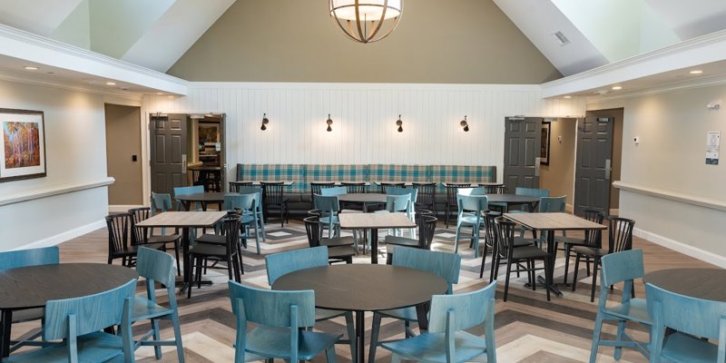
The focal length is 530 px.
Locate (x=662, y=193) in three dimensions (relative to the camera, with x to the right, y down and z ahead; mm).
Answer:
(4464, 183, 7914)

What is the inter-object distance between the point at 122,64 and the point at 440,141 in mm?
5985

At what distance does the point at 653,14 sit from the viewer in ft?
27.6

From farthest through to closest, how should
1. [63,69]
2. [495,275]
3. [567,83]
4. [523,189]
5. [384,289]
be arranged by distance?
[567,83] > [523,189] > [63,69] > [495,275] > [384,289]

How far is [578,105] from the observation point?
10.7 meters

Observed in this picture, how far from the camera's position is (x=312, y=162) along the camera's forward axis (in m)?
10.8

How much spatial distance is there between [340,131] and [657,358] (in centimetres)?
852

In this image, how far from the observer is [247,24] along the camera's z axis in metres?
10.6

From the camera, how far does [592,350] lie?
353 cm

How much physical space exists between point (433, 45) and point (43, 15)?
6742mm

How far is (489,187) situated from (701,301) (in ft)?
24.0

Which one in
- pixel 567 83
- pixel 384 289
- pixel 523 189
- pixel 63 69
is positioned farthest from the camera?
pixel 567 83

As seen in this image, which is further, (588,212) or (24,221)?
(24,221)

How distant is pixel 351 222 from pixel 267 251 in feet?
7.91

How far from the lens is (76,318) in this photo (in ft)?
8.01

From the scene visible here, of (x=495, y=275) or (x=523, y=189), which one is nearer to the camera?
(x=495, y=275)

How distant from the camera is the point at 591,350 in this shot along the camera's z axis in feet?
12.4

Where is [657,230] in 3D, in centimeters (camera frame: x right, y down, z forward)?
(452, 75, 814)

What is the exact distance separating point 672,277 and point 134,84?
785cm

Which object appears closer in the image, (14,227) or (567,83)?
(14,227)

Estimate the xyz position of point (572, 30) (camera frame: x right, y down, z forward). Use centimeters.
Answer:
(343, -248, 869)

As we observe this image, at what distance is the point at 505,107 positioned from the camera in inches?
421

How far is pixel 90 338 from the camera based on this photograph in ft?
9.55
